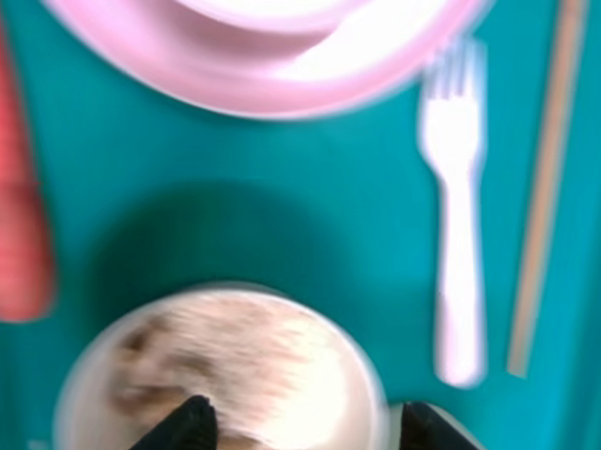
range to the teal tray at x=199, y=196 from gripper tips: 12 cm
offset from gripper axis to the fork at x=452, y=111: 6 cm to the right, then 4 cm up
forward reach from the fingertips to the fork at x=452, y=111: 13 cm
